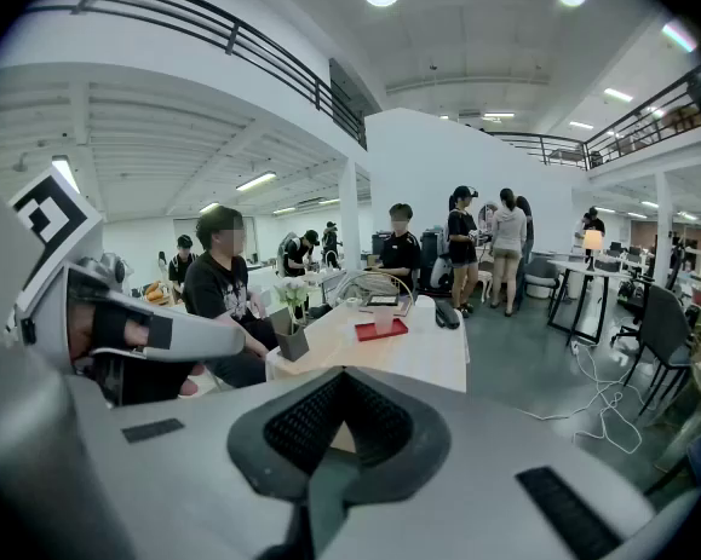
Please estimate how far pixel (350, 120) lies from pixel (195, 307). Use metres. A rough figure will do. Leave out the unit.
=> 3.9
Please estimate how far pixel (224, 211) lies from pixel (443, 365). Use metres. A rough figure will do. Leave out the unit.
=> 1.1
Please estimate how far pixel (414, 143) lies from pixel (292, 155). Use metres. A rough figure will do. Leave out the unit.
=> 2.2
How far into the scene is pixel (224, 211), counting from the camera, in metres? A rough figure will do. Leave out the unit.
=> 0.8
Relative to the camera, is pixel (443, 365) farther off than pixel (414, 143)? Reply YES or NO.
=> NO
